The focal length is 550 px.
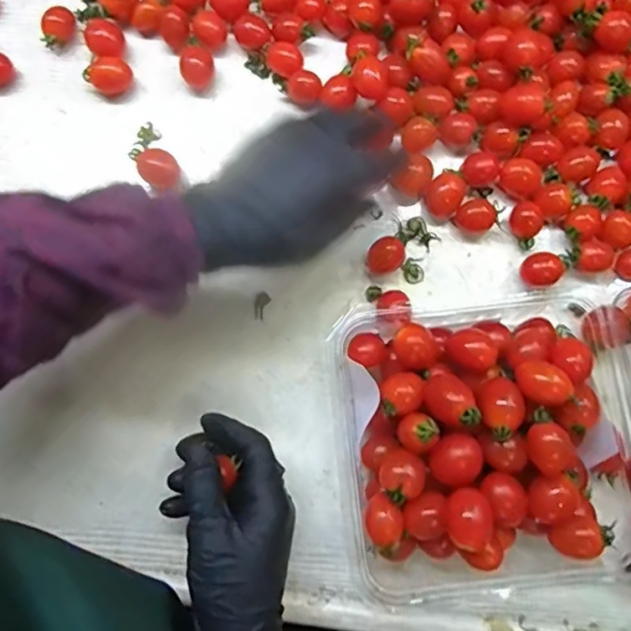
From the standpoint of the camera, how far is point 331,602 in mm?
369

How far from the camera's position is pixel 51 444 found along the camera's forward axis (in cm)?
40.8

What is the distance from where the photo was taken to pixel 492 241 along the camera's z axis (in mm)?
403

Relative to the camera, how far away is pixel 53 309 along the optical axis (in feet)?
0.951

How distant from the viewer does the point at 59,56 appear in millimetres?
444

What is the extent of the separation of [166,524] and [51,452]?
0.099 metres

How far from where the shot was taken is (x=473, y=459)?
0.342 metres

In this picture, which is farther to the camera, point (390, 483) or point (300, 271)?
point (300, 271)

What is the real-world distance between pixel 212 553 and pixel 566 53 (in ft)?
1.386

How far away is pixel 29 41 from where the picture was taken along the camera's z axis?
45.4 centimetres

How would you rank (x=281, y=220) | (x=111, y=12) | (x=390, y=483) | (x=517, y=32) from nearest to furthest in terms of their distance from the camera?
1. (x=281, y=220)
2. (x=390, y=483)
3. (x=517, y=32)
4. (x=111, y=12)

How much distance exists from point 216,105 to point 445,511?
33.9cm

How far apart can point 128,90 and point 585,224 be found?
367 mm

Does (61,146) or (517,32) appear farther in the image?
(61,146)

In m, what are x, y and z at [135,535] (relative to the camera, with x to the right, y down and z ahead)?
(-0.122, 0.147, 0.394)

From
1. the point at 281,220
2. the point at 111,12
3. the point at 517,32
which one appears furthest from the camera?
the point at 111,12

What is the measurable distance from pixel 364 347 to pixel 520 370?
98 millimetres

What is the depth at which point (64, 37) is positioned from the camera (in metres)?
0.439

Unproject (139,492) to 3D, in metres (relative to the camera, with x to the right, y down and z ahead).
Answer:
(-0.122, 0.121, 0.400)

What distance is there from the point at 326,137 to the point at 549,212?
18.9cm

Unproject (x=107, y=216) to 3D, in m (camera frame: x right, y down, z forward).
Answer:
(-0.107, -0.052, 0.282)

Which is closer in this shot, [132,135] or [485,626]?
[485,626]

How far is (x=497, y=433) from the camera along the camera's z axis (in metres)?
0.337
